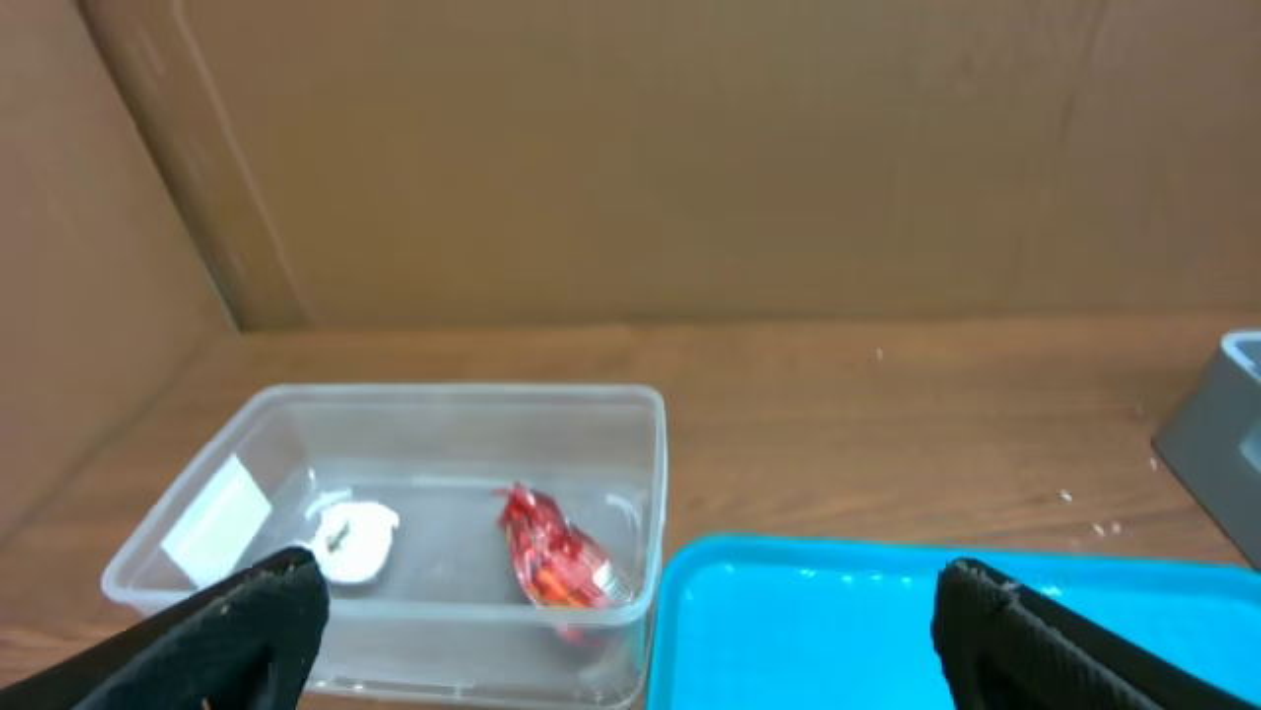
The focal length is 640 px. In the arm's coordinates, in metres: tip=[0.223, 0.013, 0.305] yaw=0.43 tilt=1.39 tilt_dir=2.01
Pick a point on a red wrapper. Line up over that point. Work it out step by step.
Red wrapper: pixel (566, 570)
Spot straight below the gripper: below the picture
Gap right in the picture ≈ -0.058 m
Gap up in the picture ≈ 0.208 m
Picture right, in the arm's axes = (cos(yaw), sin(yaw)) = (cos(0.43), sin(0.43)) = (0.909, 0.417)
Picture up, in the arm's axes = (-sin(yaw), cos(yaw)) = (-0.417, 0.909)
Move = gap right * picture right + gap up * picture up = -0.058 * (0.909, 0.417) + 0.208 * (-0.417, 0.909) = (-0.139, 0.165) m
New position = tip + move = (0.223, 0.013) + (-0.139, 0.165) = (0.084, 0.178) m
Length of the move = sqrt((-0.139)^2 + 0.165^2) = 0.216 m
Already lined up (within 0.02 m)? 0.216 >= 0.02, so no
